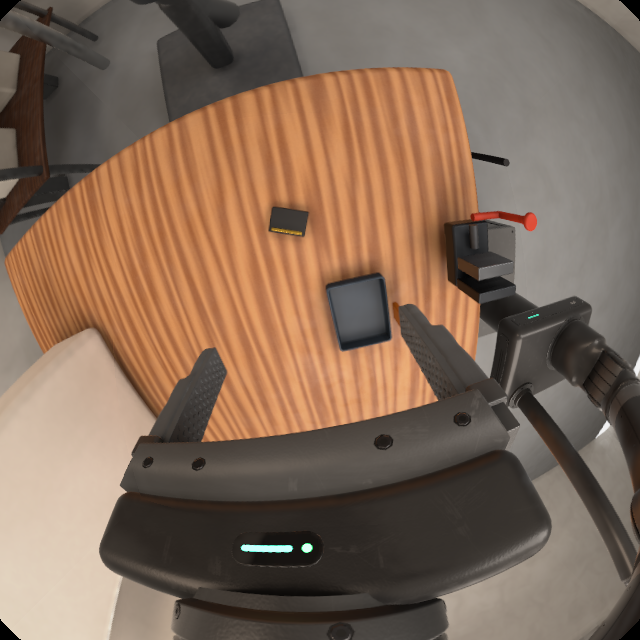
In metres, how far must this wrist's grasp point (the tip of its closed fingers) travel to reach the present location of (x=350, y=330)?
0.254

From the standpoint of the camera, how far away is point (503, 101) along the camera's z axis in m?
0.811

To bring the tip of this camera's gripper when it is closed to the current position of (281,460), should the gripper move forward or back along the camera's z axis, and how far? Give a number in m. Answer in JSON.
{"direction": "back", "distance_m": 0.095}

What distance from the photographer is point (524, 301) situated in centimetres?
67.0

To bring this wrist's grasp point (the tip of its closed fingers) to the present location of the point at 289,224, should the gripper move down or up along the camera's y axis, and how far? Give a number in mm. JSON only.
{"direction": "up", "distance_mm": 135}

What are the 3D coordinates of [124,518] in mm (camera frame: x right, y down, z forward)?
(-53, 53, 43)

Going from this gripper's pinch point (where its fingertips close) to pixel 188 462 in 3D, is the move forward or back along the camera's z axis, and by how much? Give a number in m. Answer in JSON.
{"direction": "back", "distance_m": 0.092}

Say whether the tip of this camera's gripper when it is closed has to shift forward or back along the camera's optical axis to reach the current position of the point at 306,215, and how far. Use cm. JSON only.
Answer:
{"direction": "forward", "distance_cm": 16.3}

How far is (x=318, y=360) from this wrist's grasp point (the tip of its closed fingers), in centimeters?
27.9

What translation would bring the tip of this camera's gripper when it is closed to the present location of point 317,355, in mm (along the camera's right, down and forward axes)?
(4, 44, 269)

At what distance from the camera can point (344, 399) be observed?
47.0cm

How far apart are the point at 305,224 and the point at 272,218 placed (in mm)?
43

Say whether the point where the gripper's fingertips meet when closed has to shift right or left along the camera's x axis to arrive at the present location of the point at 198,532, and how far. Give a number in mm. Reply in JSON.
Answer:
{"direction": "left", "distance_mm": 20}

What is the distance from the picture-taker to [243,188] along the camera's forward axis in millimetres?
305

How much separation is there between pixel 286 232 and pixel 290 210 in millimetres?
29

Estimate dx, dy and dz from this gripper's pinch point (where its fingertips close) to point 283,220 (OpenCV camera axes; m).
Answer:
(-0.039, -0.139, 0.164)

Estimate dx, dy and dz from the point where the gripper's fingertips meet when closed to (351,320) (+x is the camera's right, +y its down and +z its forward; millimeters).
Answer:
(55, -12, 240)

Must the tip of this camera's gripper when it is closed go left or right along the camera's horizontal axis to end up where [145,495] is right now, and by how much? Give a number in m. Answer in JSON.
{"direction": "left", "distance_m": 0.042}

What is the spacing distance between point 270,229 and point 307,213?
2.04 inches

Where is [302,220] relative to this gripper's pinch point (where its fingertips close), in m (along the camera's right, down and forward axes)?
(-0.015, -0.139, 0.165)
